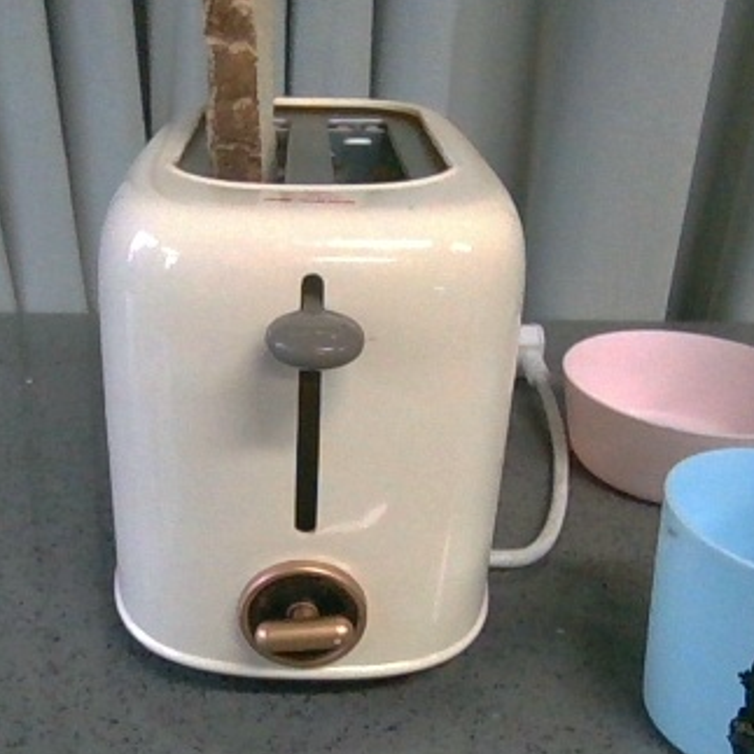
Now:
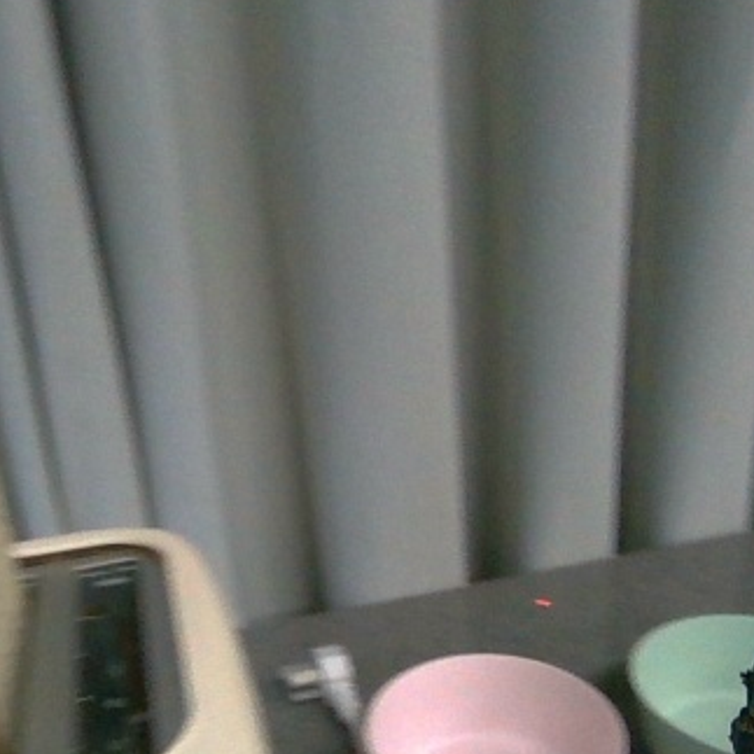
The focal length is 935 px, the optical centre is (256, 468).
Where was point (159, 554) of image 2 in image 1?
[411, 115]
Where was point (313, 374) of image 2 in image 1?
[563, 59]
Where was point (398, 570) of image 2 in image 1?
[600, 290]
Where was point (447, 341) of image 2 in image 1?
[714, 39]
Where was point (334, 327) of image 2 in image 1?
[599, 4]
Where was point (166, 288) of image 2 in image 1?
out of view
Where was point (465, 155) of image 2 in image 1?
out of view
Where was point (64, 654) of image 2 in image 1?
[319, 151]
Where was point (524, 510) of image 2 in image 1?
[746, 255]
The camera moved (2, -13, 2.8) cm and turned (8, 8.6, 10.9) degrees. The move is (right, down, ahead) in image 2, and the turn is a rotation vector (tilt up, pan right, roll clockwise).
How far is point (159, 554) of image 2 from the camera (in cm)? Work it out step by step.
In image 1: (411, 115)
Lens distortion: small
With the camera's turn undone = (411, 115) rotated by (-8, -8.6, -10.9) degrees = (213, 251)
Shift in y = 251 − 554 = -303 px
Pixels from centre = 251 − 468 = -217 px
Depth = (focal length × move down − pixels from centre × move ahead) / shift = (935 × (-13) − (-217) × 2.8) / (-303) = (-12155 − (-607.6)) / (-303) = -11547.4 / (-303) = 38.1 cm
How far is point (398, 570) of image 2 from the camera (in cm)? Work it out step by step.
In image 1: (600, 290)
Lens distortion: small
With the camera's turn undone = (600, 290) rotated by (-8, -8.6, -10.9) degrees = (418, 381)
Shift in y = 381 − 570 = -189 px
Pixels from centre = 381 − 468 = -87 px
Depth = (focal length × move down − pixels from centre × move ahead) / shift = (935 × (-13) − (-87) × 2.8) / (-189) = (-12155 − (-243.6)) / (-189) = -11911.4 / (-189) = 63.0 cm
